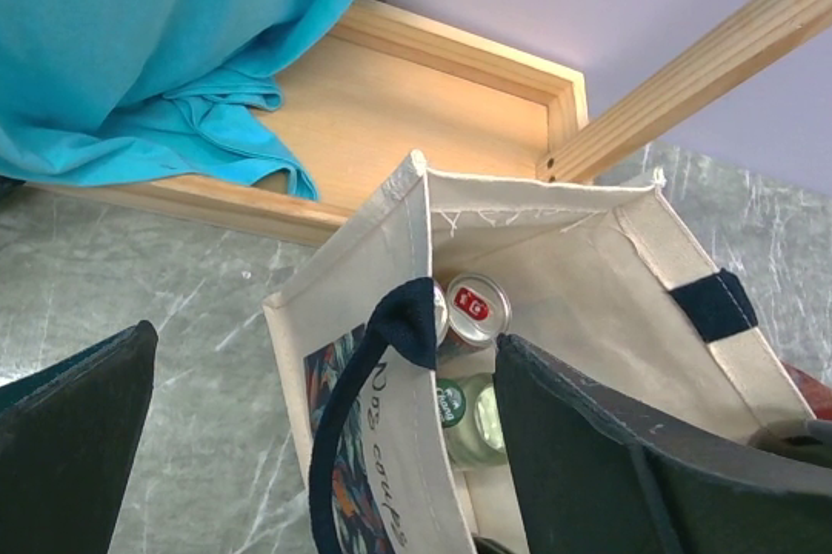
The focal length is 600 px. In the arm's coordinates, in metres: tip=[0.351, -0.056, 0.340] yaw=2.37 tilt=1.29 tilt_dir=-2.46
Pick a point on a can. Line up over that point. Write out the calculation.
Can: at (477, 305)
Where the gripper would land: (175, 452)
Offset right in the picture ≈ 0.170 m
Offset up in the picture ≈ 0.090 m
Picture right, in the arm's axes = (cos(yaw), sin(yaw)) = (cos(2.37), sin(2.37)) = (-0.717, 0.697)
Picture up, in the arm's axes = (-sin(yaw), cos(yaw)) = (-0.697, -0.717)
Move = offset right × picture right + offset up × picture up = 0.170 × (-0.717, 0.697) + 0.090 × (-0.697, -0.717) = (-0.185, 0.054) m
New position = tip + move = (0.351, -0.056) + (-0.185, 0.054) = (0.166, -0.002) m
Length of the move = √((-0.185)² + 0.054²) = 0.193 m
Lined up before moving (within 0.02 m)? 0.193 ≥ 0.02, so no
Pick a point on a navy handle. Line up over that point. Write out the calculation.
Navy handle: at (402, 322)
Where the gripper would land: (175, 452)
Offset right in the picture ≈ 0.059 m
Offset up in the picture ≈ 0.034 m
Picture right, in the arm's axes = (cos(yaw), sin(yaw)) = (cos(2.37), sin(2.37)) = (-0.717, 0.697)
Picture up, in the arm's axes = (-sin(yaw), cos(yaw)) = (-0.697, -0.717)
Move = offset right × picture right + offset up × picture up = 0.059 × (-0.717, 0.697) + 0.034 × (-0.697, -0.717) = (-0.066, 0.017) m
New position = tip + move = (0.351, -0.056) + (-0.066, 0.017) = (0.285, -0.039) m
Length of the move = √((-0.066)² + 0.017²) = 0.068 m
Lined up before moving (within 0.02 m)? 0.068 ≥ 0.02, so no
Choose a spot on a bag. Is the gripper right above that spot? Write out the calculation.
Bag: at (611, 283)
Where the gripper would land: (175, 452)
Offset right in the picture ≈ 0.212 m
Offset up in the picture ≈ 0.086 m
Picture right, in the arm's axes = (cos(yaw), sin(yaw)) = (cos(2.37), sin(2.37)) = (-0.717, 0.697)
Picture up, in the arm's axes = (-sin(yaw), cos(yaw)) = (-0.697, -0.717)
Move = offset right × picture right + offset up × picture up = 0.212 × (-0.717, 0.697) + 0.086 × (-0.697, -0.717) = (-0.212, 0.086) m
New position = tip + move = (0.351, -0.056) + (-0.212, 0.086) = (0.139, 0.030) m
Length of the move = √((-0.212)² + 0.086²) = 0.229 m
Lined up (within 0.02 m)? 0.229 ≥ 0.02, so no
